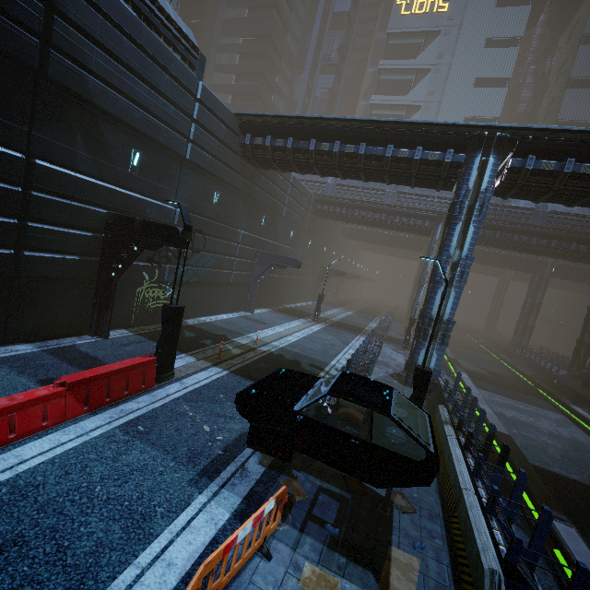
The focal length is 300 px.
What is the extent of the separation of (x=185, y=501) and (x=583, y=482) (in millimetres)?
14852

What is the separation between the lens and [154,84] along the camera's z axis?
11.7 meters

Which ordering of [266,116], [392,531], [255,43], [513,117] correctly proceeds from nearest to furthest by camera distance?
[392,531] < [266,116] < [255,43] < [513,117]

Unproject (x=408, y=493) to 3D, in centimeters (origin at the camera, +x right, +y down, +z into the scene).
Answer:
(268, 467, 693)

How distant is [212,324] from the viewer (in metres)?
17.4

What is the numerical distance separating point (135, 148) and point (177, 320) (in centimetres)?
767

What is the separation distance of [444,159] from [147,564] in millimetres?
16286

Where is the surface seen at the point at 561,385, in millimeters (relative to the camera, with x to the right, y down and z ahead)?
(21614, 7354, 23891)

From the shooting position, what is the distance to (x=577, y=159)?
474 inches

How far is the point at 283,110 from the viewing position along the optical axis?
4997 cm

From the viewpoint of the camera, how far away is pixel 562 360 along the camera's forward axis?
32188mm

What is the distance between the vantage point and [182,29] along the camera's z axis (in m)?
12.9

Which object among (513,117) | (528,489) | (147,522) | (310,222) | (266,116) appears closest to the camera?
(147,522)

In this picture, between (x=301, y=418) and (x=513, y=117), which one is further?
(x=513, y=117)

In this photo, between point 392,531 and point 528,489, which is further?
point 528,489

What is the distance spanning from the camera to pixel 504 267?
128ft

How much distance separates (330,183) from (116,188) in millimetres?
22578

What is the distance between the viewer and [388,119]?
13719 millimetres

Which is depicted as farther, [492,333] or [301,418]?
[492,333]

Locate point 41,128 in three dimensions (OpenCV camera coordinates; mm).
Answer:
(-7720, -5077, 9000)

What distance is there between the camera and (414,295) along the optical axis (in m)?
41.9

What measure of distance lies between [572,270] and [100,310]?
48282 mm

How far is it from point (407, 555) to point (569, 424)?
63.2 feet
